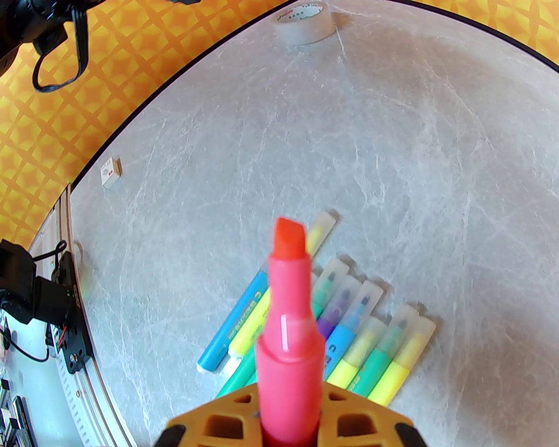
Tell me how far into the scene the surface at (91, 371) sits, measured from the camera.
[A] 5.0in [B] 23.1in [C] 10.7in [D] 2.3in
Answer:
C
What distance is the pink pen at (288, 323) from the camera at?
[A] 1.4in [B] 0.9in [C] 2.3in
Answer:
C
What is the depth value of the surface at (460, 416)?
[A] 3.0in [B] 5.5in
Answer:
B
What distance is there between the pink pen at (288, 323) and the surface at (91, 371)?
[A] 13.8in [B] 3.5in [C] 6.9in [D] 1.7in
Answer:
A
